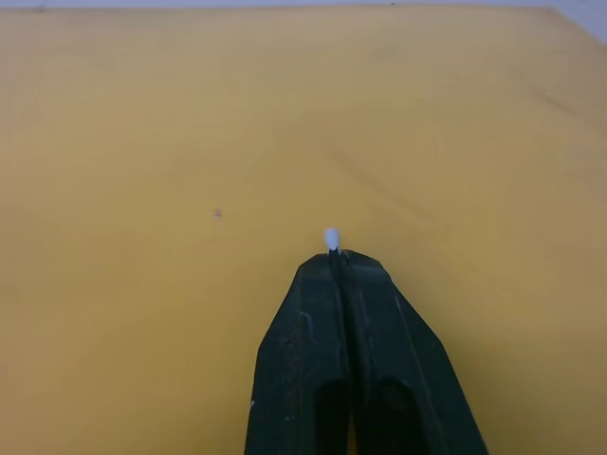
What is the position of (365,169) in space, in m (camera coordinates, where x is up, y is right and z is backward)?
(0.021, 0.023, -0.135)

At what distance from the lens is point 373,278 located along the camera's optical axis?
76mm

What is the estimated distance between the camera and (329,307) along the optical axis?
0.229 feet

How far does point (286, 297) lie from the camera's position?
0.075 m

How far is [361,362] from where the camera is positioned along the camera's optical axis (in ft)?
0.202

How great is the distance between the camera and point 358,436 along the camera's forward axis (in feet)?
0.207

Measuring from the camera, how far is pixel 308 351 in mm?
62

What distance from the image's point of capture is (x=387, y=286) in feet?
0.242

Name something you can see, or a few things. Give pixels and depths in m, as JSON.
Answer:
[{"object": "match", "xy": [331, 238], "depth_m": 0.110}]

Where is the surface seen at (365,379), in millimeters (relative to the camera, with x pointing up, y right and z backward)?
(-25, 10, -60)

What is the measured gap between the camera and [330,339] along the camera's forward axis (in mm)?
64
